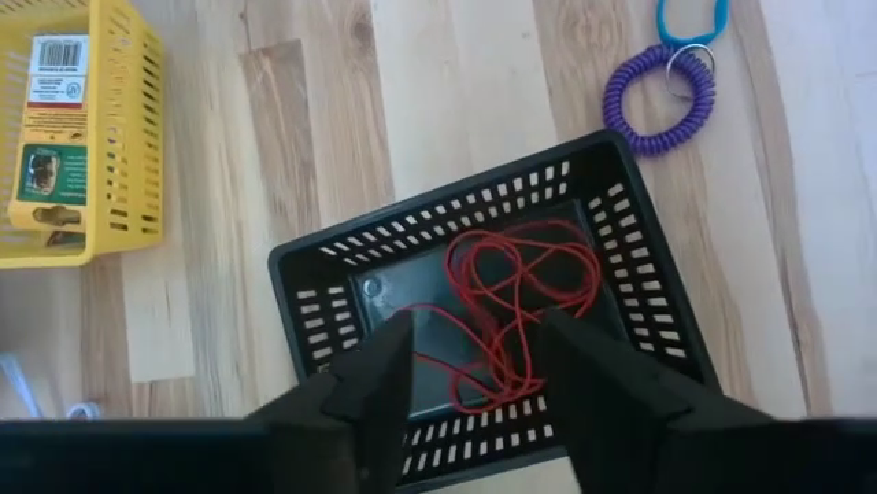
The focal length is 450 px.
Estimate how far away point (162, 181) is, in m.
0.26
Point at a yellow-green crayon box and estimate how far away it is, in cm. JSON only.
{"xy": [50, 187], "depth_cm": 24.9}
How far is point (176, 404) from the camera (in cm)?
25.3
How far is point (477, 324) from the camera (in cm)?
22.5
